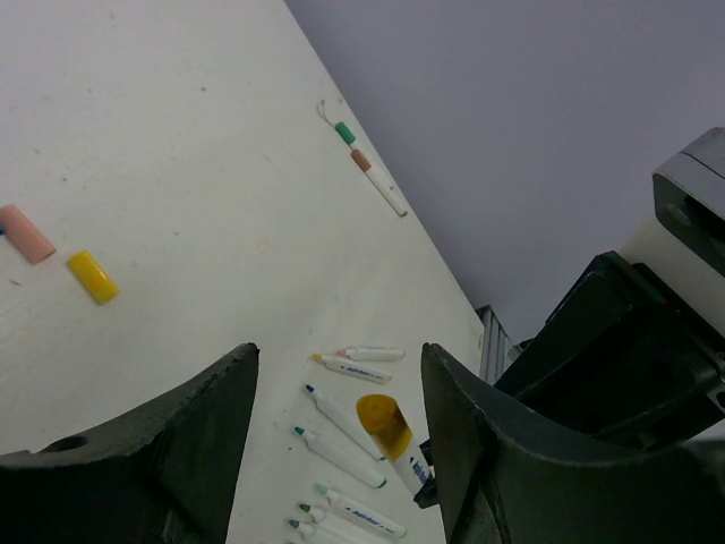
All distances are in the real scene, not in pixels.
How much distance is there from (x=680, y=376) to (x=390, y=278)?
414mm

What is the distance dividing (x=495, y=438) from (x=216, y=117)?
0.400 m

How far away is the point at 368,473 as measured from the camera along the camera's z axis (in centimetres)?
38.5

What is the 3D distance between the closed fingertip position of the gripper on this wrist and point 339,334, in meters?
0.283

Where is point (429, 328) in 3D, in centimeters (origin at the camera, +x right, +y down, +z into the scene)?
(8.1, 7.1, 59.8)

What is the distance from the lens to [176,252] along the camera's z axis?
12.17 inches

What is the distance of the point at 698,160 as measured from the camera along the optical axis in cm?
13.9

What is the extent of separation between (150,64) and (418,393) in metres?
0.415

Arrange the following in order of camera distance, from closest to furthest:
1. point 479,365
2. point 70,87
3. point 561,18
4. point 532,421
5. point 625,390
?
point 532,421, point 625,390, point 70,87, point 561,18, point 479,365

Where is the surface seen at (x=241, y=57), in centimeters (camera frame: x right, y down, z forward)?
(-13.6, -23.3, 46.8)

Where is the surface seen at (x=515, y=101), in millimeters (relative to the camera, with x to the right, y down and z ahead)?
(210, -249, 629)

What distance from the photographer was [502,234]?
28.87 inches

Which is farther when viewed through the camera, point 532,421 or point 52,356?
point 52,356

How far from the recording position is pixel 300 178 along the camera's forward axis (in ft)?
1.557

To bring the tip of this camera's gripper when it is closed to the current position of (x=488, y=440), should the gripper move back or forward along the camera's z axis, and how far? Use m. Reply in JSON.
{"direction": "back", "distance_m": 0.073}

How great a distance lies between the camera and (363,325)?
0.468 meters

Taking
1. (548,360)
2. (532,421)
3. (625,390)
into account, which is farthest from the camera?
(548,360)

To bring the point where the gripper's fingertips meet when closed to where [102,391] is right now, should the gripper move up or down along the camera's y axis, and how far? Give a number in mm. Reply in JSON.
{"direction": "down", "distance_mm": 38}

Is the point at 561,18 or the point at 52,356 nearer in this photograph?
the point at 52,356

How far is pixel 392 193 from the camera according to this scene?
25.69 inches

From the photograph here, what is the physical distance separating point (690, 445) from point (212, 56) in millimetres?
488

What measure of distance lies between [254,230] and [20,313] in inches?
7.48

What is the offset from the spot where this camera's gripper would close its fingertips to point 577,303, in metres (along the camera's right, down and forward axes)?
(0.093, -0.013, 0.032)

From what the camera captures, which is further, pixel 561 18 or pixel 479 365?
pixel 479 365

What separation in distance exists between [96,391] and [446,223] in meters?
0.605

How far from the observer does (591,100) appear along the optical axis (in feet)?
1.974

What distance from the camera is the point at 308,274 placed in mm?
424
